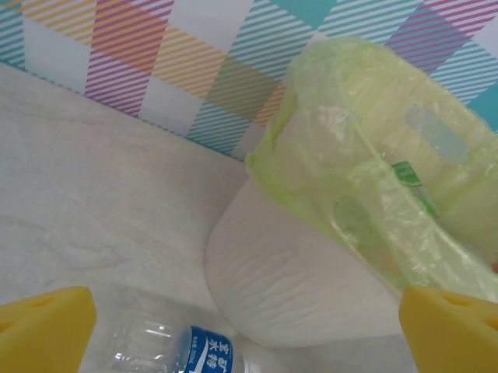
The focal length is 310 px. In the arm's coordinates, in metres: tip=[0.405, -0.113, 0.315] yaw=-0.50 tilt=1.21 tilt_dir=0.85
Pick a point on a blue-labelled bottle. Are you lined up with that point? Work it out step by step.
Blue-labelled bottle: at (198, 352)
Spot straight below the gripper: below the picture
Offset right in the picture: about 0.076 m
Offset up in the picture: about 0.035 m
Picture right, in the arm's axes = (cos(yaw), sin(yaw)) = (cos(-0.50), sin(-0.50)) = (0.878, -0.479)
Picture up, in the arm's axes = (-sin(yaw), cos(yaw)) = (0.479, 0.878)
Move = offset right * picture right + offset up * picture up = 0.076 * (0.878, -0.479) + 0.035 * (0.479, 0.878) = (0.083, -0.006) m
Goal = tip + move = (0.405, -0.113) + (0.083, -0.006) = (0.488, -0.119) m
Length of the move = sqrt(0.083^2 + (-0.006)^2) = 0.083 m
Lined up (within 0.02 m)? 0.083 >= 0.02, so no
